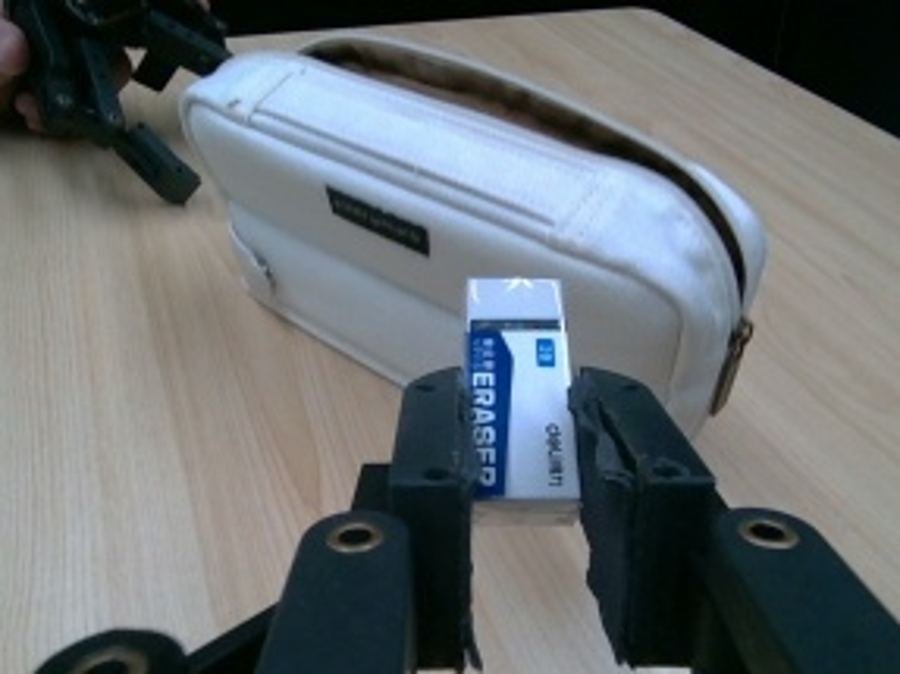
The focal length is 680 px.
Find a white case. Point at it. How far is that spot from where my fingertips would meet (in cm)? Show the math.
Where the fingertips would meet: at (520, 415), depth ≈ 11.2 cm
White case: at (399, 195), depth ≈ 20.6 cm
Ahead = object depth - fingertip depth = 20.6 - 11.2 = 9.4 cm
Right of the fingertips ≈ -2.9 cm
Down from the fingertips ≈ -6.1 cm
Total distance = √(ahead² + right² + down²) = √(9.4² + (-2.9)² + (-6.1)²) = 11.6 cm
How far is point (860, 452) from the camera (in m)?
0.270
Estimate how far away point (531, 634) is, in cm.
20.6
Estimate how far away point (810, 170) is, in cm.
44.6
